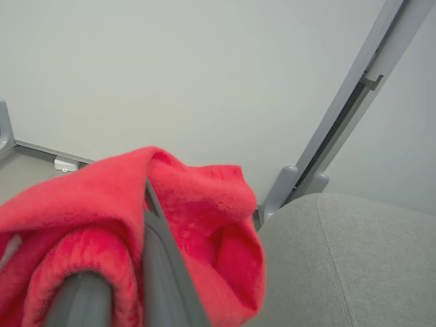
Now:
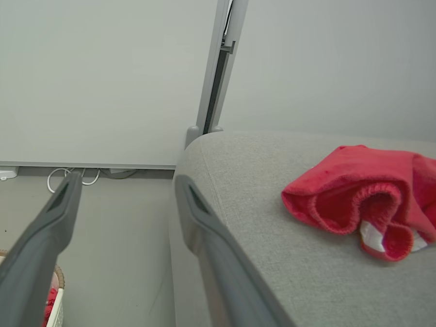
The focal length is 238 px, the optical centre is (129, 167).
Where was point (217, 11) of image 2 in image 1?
[369, 34]
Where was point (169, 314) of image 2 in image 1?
out of view
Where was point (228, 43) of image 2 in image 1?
[371, 76]
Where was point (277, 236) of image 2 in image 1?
out of view
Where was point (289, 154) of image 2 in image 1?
out of view
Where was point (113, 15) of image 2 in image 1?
[229, 20]
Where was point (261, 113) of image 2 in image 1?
[386, 169]
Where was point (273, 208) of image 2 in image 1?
out of view
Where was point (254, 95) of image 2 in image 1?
[385, 146]
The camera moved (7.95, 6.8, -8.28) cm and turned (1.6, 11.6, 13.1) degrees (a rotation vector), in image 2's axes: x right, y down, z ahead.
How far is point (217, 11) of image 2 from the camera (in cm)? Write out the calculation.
Match in image 1: (369, 34)
Lens distortion: too large to triangulate
Depth ≈ 61.3 cm
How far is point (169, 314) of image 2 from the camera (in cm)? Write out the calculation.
Match in image 1: out of view, so can't triangulate
Depth ≈ 52.9 cm
